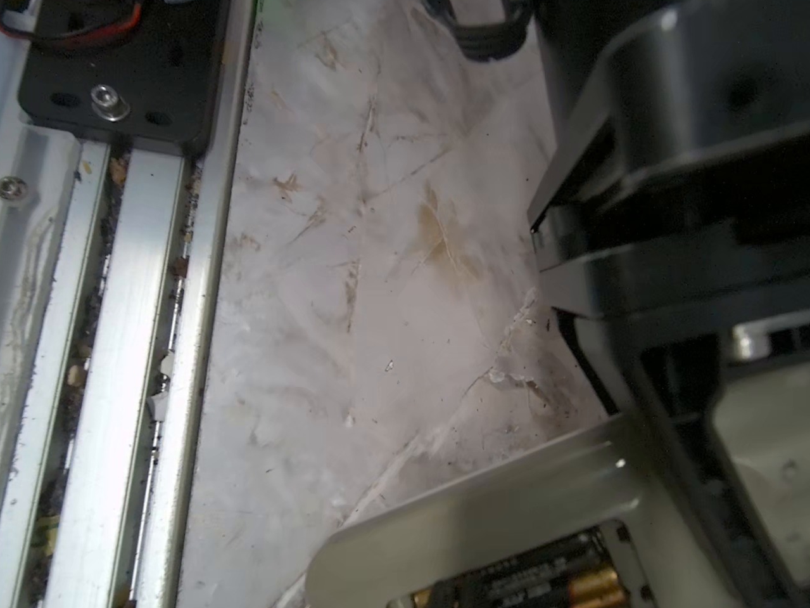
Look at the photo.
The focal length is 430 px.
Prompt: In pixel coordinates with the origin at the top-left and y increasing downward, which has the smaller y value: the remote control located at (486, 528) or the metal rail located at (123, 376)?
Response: the metal rail

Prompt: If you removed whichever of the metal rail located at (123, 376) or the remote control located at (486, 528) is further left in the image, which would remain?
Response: the remote control

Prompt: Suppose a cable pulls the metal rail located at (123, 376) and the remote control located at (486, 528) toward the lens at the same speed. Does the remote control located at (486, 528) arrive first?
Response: yes

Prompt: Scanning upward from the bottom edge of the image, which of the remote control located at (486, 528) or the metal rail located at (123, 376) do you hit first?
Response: the remote control

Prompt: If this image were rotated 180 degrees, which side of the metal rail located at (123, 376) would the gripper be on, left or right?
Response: left

